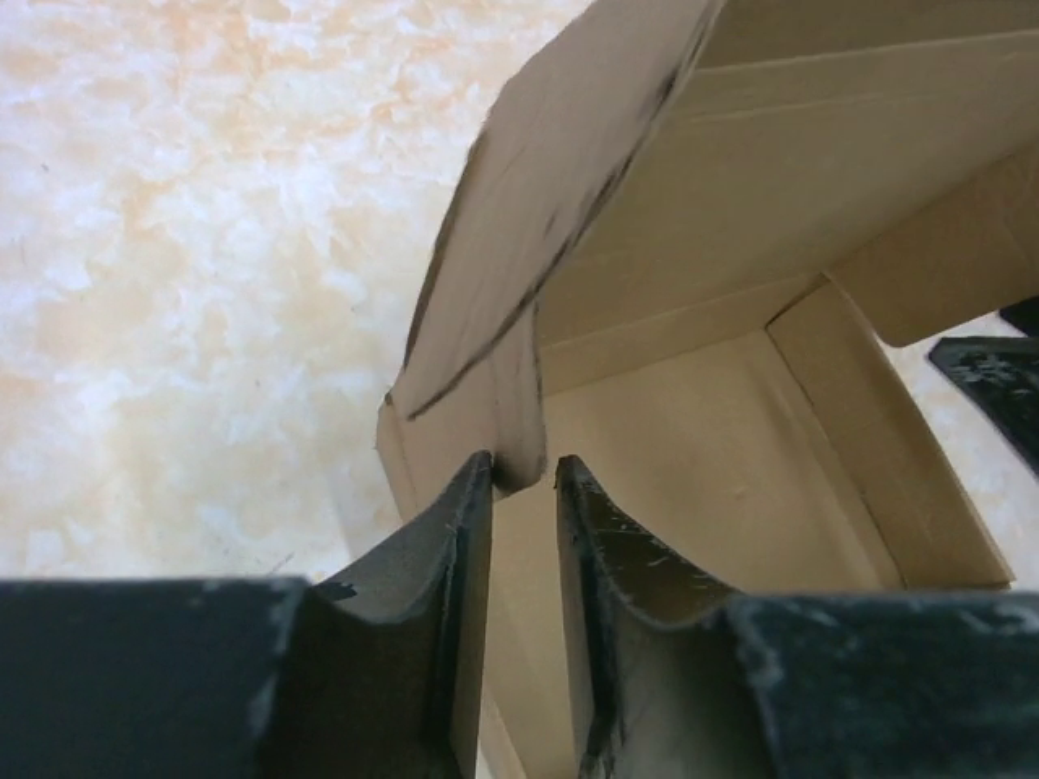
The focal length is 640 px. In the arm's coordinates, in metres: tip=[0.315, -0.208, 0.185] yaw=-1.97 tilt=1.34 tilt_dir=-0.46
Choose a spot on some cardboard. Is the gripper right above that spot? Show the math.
Cardboard: pixel (823, 161)
Spot straight below the gripper: (531, 472)
Gap right in the picture ≈ 0.097 m
Gap up in the picture ≈ 0.113 m
Picture right, in the arm's axes = (cos(yaw), sin(yaw)) = (cos(-1.97), sin(-1.97)) = (-0.389, -0.921)
Picture up, in the arm's axes = (-sin(yaw), cos(yaw)) = (0.921, -0.389)
Move = gap right · picture right + gap up · picture up = 0.097 · (-0.389, -0.921) + 0.113 · (0.921, -0.389) = (0.066, -0.133) m
New position = tip + move = (0.315, -0.208) + (0.066, -0.133) = (0.381, -0.341) m
Length of the move = √(0.066² + (-0.133)²) = 0.148 m
Lined up (within 0.02 m)? 0.148 ≥ 0.02, so no
